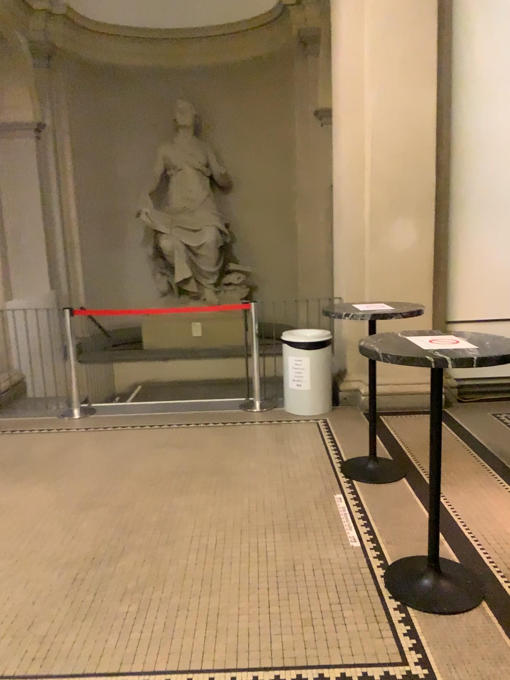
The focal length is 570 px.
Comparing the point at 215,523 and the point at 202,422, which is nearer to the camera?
the point at 215,523

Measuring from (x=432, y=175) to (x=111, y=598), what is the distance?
4111mm

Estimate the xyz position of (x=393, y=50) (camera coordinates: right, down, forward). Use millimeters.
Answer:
(1155, -2341, 4699)

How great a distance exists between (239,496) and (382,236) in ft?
8.76

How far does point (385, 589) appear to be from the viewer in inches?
97.6

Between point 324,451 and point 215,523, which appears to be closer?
point 215,523

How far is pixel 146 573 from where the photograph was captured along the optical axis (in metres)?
2.71

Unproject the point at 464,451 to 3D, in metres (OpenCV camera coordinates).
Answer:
(1.51, 0.85, 4.05)

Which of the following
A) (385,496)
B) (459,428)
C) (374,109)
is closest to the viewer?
(385,496)

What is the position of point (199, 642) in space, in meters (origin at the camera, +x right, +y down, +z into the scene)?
(-0.22, 1.23, 2.24)

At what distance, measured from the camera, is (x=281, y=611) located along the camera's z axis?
2406 millimetres

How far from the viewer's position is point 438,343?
2.29m

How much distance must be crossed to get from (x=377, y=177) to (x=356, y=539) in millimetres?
3132

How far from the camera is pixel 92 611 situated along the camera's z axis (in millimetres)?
2457

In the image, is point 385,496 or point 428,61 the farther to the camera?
point 428,61

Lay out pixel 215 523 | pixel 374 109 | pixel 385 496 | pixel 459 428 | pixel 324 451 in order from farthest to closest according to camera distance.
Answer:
pixel 374 109 → pixel 459 428 → pixel 324 451 → pixel 385 496 → pixel 215 523

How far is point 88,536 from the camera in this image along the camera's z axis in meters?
3.08

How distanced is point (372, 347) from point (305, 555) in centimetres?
120

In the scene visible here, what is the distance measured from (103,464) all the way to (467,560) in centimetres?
251

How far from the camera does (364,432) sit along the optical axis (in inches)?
177

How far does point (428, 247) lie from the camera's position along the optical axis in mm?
4977

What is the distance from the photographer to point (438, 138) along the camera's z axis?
16.1 feet

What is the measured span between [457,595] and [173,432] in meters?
2.78
